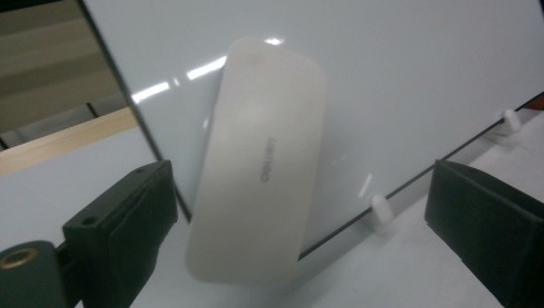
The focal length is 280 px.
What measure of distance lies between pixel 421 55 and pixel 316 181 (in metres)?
0.138

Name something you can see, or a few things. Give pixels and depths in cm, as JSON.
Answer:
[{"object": "eraser", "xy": [260, 167], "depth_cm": 14.8}]

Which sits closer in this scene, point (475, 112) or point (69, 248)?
point (69, 248)

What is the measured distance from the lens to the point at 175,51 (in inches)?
6.23

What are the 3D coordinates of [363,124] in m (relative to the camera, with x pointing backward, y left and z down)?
(-0.200, -0.066, -0.021)

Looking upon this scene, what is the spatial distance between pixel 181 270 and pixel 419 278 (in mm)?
170

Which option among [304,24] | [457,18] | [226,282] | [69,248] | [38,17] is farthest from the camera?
[38,17]

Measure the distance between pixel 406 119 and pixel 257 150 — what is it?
132 millimetres

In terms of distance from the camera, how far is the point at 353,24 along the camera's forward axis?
0.655 ft

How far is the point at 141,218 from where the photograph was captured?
0.072m

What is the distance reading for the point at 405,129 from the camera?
0.703 ft

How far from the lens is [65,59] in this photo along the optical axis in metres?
1.124

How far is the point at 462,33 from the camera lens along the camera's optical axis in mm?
242

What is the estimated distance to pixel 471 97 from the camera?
0.243m

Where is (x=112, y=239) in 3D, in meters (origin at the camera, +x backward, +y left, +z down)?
(-0.061, 0.035, 0.019)

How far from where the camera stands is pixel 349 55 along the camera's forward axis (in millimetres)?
198

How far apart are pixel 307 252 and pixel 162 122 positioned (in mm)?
121

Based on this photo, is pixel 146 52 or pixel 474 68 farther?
pixel 474 68
